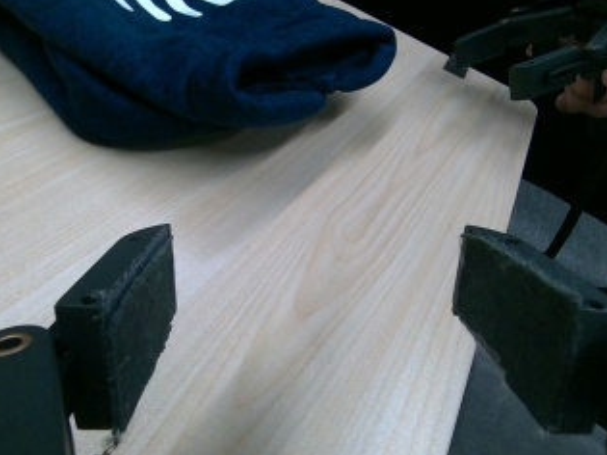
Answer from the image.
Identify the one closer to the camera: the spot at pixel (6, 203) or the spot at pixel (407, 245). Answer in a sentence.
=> The spot at pixel (6, 203) is nearer the lens.
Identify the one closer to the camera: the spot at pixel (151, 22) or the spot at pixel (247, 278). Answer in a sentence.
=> The spot at pixel (247, 278) is nearer the lens.
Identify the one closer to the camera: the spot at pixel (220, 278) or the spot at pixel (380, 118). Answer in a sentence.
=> The spot at pixel (220, 278) is nearer the lens.
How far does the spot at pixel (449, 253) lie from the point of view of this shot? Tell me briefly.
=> 22.0 cm or so.
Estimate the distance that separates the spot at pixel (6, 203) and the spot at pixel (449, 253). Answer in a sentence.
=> It's about 20.4 cm.
